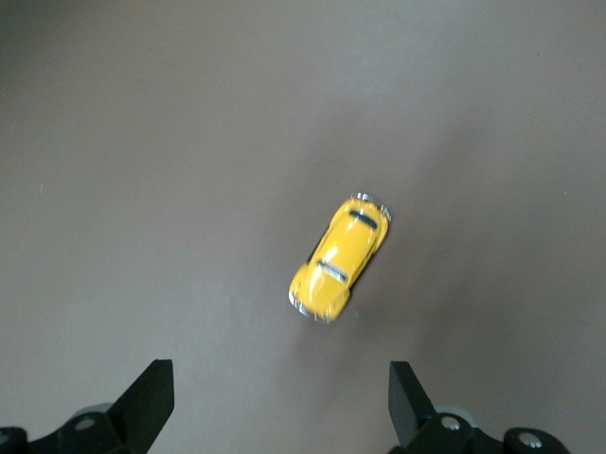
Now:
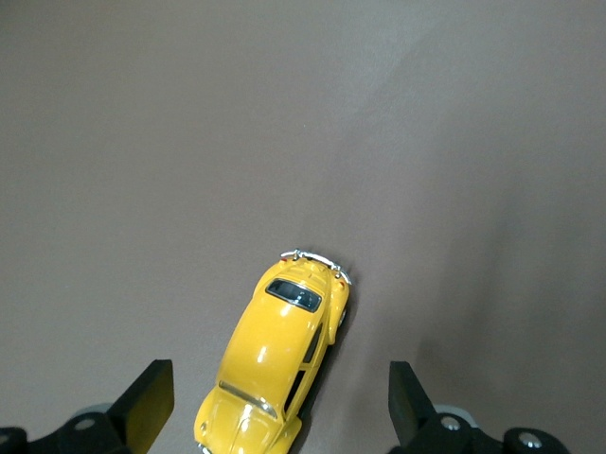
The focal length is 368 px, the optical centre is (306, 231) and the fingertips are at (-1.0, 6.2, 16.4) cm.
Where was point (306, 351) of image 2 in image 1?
[367, 252]
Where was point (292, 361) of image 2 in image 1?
[360, 254]
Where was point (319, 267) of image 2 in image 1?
[374, 207]
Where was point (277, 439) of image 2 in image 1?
[340, 298]
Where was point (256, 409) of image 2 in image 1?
[333, 275]
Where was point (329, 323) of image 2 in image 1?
[377, 241]
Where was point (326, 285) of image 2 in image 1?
[378, 218]
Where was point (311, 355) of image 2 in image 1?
[367, 255]
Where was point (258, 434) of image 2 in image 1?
[331, 290]
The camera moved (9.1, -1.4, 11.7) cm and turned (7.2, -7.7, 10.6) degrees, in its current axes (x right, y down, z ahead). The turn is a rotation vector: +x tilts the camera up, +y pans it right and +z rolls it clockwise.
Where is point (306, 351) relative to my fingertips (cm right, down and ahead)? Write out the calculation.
In image 1: (367, 252)
Lens distortion: small
With the camera's turn undone = (367, 252) rotated by (-7.2, 7.7, -10.6) degrees = (428, 283)
Parallax in x = 428 - 306 = 122 px
Pixels from centre = 428 - 306 = 122 px
Depth = (focal length · move right - pixels from centre · move ahead) / parallax = (368 · 9.1 - 122 · 11.7) / 122 = (3348.8 - 1427.4) / 122 = 1921.4 / 122 = 15.7 cm
Right of the camera = (x - centre x) · depth / focal length = (306 - 306) · 15.7 / 368 = 0.0 cm
Down from the camera = (y - centre y) · depth / focal length = (351 - 231) · 15.7 / 368 = 5.1 cm
From the fingertips = (right, down, depth) - fingertips = (0.0, 5.1, 15.7) - (-1.0, 6.2, 16.4) = (1.0, -1.1, -0.7) cm
Is that point where the fingertips would close? maybe
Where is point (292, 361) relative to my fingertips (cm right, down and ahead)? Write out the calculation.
In image 1: (360, 254)
Lens distortion: small
With the camera's turn undone = (360, 254) rotated by (-7.2, 7.7, -10.6) degrees = (421, 287)
Parallax in x = 421 - 292 = 129 px
Pixels from centre = 421 - 306 = 115 px
Depth = (focal length · move right - pixels from centre · move ahead) / parallax = (368 · 9.1 - 115 · 11.7) / 129 = (3348.8 - 1345.5) / 129 = 2003.3 / 129 = 15.5 cm
Right of the camera = (x - centre x) · depth / focal length = (292 - 306) · 15.5 / 368 = -0.6 cm
Down from the camera = (y - centre y) · depth / focal length = (361 - 231) · 15.5 / 368 = 5.5 cm
From the fingertips = (right, down, depth) - fingertips = (-0.6, 5.5, 15.5) - (-1.0, 6.2, 16.4) = (0.4, -0.7, -0.9) cm
Is that point where the fingertips would close? yes
